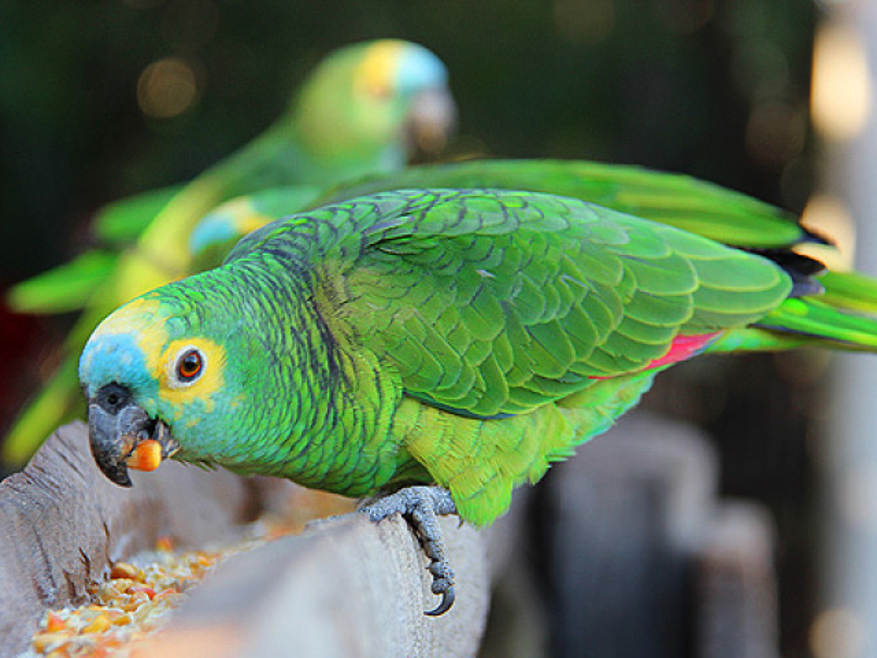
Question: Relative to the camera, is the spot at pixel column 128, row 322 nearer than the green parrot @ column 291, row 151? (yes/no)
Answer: yes

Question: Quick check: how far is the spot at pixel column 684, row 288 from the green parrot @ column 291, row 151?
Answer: Measured in 3D, the distance from the spot at pixel column 684, row 288 to the green parrot @ column 291, row 151 is 30.2 cm.

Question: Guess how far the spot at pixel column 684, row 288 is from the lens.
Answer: The camera is separated from the spot at pixel column 684, row 288 by 45.5 cm.

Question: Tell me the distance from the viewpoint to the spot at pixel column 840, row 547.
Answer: In this image, the depth of the spot at pixel column 840, row 547 is roughly 80.3 cm.

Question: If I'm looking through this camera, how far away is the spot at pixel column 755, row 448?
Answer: From the viewpoint of this photo, the spot at pixel column 755, row 448 is 86.5 cm away.

